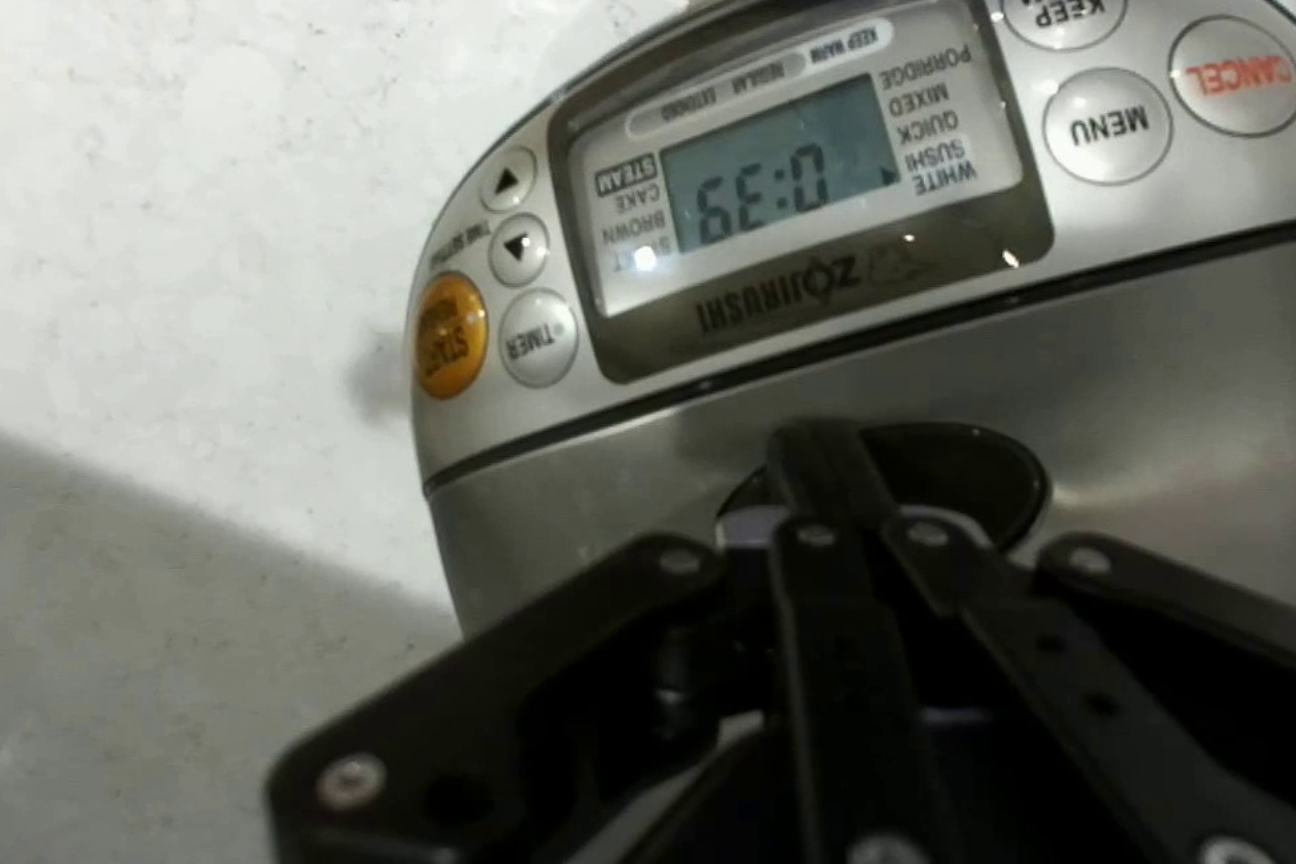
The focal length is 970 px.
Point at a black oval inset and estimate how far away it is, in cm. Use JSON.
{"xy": [969, 472], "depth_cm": 16.8}
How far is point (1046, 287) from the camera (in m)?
0.163
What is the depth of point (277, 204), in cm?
38.2
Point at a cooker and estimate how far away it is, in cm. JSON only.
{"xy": [1215, 359], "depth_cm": 16.1}
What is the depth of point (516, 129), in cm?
20.8
